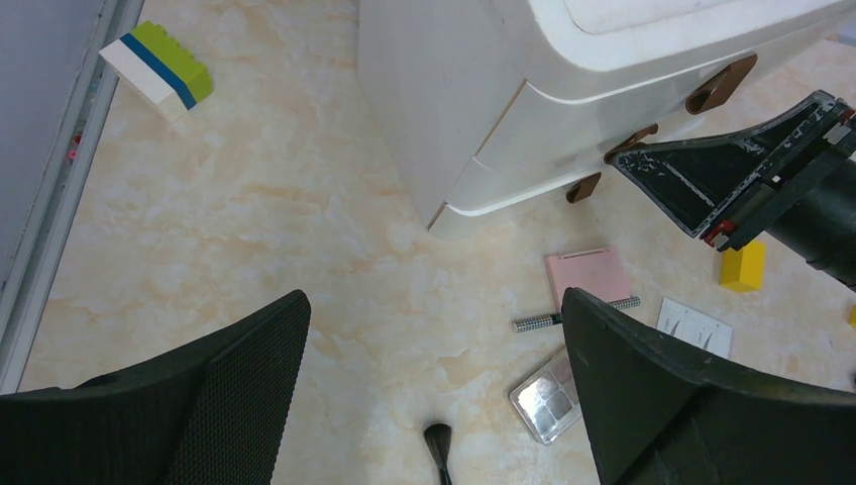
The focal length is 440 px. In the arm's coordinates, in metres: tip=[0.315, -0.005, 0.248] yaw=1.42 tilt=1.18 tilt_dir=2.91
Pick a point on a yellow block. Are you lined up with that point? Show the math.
Yellow block: pixel (741, 278)
Spot straight below the gripper: (381, 346)
Gap right in the picture ≈ 0.347 m
Gap up in the picture ≈ 0.068 m
Picture right, in the arm's axes = (cos(yaw), sin(yaw)) = (cos(1.42), sin(1.42)) = (0.150, 0.989)
Picture up, in the arm's axes = (-sin(yaw), cos(yaw)) = (-0.989, 0.150)
Move = gap right × picture right + gap up × picture up = 0.347 × (0.150, 0.989) + 0.068 × (-0.989, 0.150) = (-0.015, 0.353) m
Target = tip + move = (0.315, -0.005) + (-0.015, 0.353) = (0.300, 0.348) m
Length of the move = √((-0.015)² + 0.353²) = 0.353 m
Lined up (within 0.02 m)? 0.353 ≥ 0.02, so no
